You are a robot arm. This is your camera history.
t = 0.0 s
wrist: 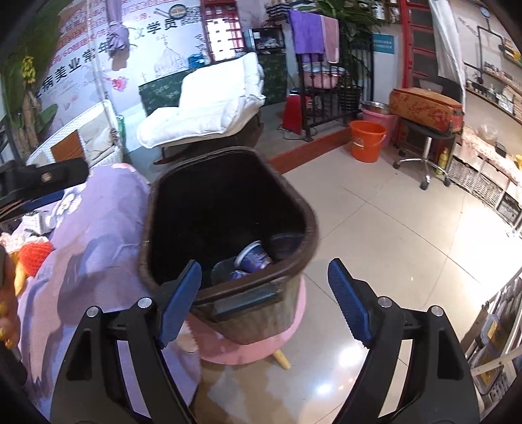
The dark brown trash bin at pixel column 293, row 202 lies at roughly 25 cm from the camera.
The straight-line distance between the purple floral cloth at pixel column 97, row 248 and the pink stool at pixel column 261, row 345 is 38 cm.
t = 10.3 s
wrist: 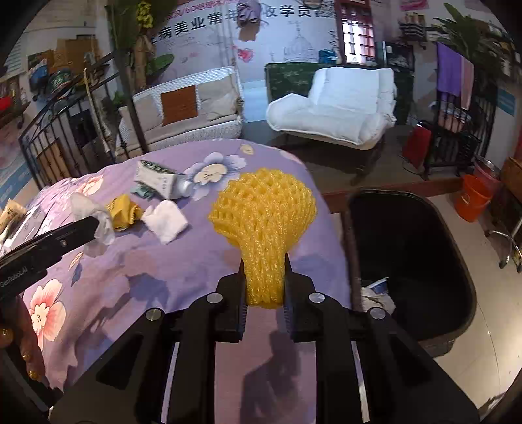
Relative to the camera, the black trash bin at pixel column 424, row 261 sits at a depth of 30 cm.
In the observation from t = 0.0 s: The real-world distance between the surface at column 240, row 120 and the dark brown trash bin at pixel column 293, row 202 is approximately 97 cm.
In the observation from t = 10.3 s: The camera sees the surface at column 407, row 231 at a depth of 36 cm.
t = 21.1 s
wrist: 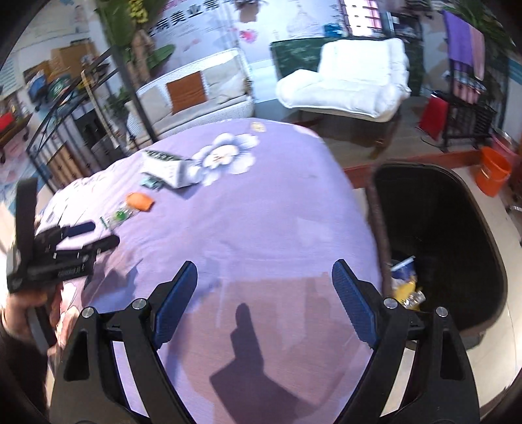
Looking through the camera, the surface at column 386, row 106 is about 76 cm away.
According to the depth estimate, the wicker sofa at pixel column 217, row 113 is 123 cm from the camera.
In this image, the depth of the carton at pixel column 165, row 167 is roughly 30 cm.
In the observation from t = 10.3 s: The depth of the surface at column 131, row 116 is 73 cm.
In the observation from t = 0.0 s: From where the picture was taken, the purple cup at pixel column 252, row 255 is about 47 cm away.
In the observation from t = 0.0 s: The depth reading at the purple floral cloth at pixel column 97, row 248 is 16 cm.
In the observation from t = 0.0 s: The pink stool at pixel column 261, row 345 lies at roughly 37 cm from the camera.
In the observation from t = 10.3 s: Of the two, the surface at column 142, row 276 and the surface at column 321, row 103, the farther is the surface at column 321, row 103.
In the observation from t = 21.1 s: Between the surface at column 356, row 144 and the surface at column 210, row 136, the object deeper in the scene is the surface at column 356, row 144.
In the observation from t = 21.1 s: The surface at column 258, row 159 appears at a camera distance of 31 cm.
